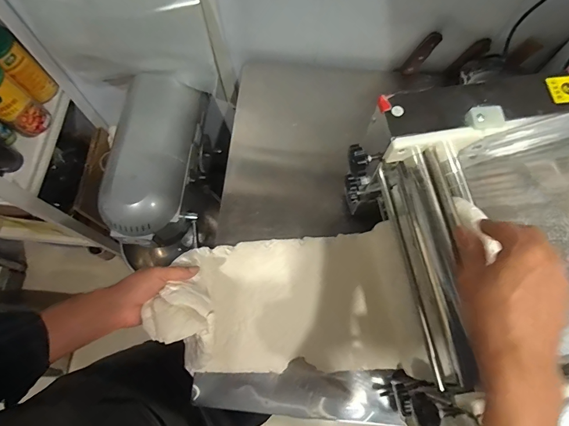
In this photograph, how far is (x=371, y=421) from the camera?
0.669 m

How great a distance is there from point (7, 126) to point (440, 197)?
1.091 m

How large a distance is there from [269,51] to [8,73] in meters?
0.668

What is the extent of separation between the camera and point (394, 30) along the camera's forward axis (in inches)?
33.06

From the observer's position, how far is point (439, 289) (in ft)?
1.535

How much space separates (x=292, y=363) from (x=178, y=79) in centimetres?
74.8

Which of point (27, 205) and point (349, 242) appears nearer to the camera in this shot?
point (349, 242)

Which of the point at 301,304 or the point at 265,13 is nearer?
the point at 301,304

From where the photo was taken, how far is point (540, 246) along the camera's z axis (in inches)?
12.53

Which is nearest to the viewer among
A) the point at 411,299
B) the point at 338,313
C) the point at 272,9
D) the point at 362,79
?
the point at 411,299

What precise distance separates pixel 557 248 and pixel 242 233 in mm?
533

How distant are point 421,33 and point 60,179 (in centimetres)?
118.3

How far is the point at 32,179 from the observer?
1015 millimetres

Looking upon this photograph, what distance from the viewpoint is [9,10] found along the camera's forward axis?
33.11 inches

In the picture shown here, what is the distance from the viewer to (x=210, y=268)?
27.99 inches

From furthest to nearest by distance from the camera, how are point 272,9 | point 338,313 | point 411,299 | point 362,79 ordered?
1. point 362,79
2. point 272,9
3. point 338,313
4. point 411,299

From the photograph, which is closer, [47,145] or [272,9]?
[272,9]

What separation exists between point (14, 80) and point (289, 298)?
90.9cm

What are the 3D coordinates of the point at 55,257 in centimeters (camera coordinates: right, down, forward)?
(-104.3, 20.7, 165.5)

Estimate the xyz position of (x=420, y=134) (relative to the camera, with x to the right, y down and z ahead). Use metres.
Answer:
(0.179, -0.102, 0.478)

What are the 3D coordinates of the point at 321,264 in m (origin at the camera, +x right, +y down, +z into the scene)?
(0.074, 0.104, 0.728)

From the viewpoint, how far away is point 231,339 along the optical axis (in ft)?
2.244

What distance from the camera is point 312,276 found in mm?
721
